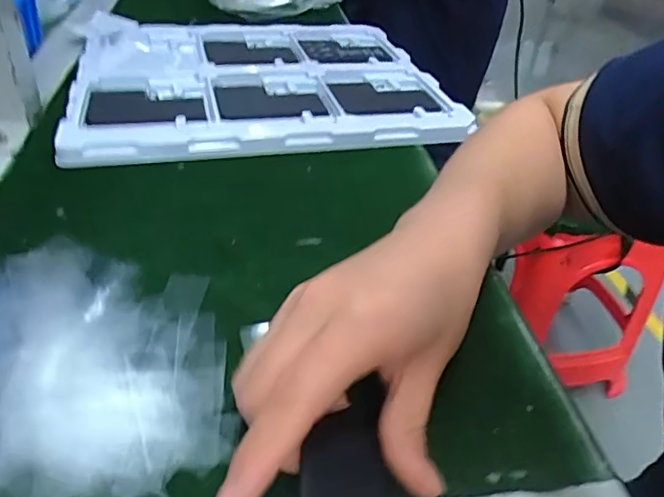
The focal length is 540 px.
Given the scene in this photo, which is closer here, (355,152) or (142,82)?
(355,152)

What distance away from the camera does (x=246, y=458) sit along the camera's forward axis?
17.1cm

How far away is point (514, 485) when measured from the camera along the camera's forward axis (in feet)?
0.676

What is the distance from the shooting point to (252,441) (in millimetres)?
174

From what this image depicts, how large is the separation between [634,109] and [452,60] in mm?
805

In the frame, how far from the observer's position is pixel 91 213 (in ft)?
1.082

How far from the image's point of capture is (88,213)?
1.078 feet

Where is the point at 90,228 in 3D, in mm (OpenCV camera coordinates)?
(-142, -12, 317)

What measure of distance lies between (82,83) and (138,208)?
178mm

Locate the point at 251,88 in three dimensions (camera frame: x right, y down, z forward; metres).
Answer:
(-0.072, -0.144, 0.486)

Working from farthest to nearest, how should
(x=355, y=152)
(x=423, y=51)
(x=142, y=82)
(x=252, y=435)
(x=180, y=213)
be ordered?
(x=423, y=51), (x=142, y=82), (x=355, y=152), (x=180, y=213), (x=252, y=435)

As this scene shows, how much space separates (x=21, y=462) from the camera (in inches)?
7.78

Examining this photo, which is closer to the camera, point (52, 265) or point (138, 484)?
point (138, 484)

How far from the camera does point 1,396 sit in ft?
0.708

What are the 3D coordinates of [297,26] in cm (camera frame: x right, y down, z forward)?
(-3.9, -24.8, 60.2)

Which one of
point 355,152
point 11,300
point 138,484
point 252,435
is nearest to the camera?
point 252,435

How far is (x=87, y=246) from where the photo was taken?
302mm

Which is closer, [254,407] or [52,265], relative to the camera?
[254,407]

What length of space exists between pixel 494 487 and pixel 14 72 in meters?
0.397

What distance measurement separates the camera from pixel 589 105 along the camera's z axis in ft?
1.035

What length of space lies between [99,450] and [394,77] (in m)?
0.427

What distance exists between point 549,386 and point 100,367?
20.1 centimetres

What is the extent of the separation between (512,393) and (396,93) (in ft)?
1.105
